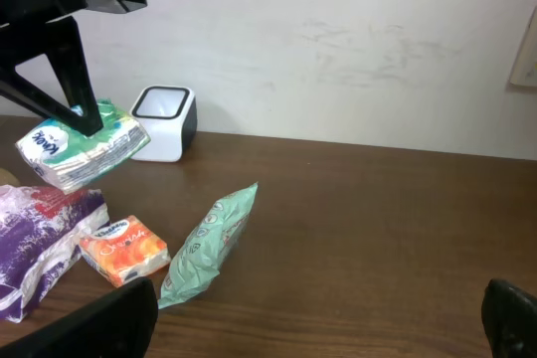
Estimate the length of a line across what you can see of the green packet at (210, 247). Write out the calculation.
Actual size ≈ 3.5 cm
Edges: (191, 233), (224, 257)
Size in the image = √((224 − 191)² + (257 − 233)²) = 41 px
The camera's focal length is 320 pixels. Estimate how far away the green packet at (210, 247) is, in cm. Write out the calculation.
Distance from the camera = focal length × actual size / size in the image = 320 × 3.5 / 41 = 27.3 cm
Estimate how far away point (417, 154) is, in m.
0.61
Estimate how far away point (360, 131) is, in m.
0.62
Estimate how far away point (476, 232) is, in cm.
41.0
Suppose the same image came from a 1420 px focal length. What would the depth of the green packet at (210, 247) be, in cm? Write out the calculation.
Distance from the camera = focal length × actual size / size in the image = 1420 × 3.5 / 41 = 121.2 cm
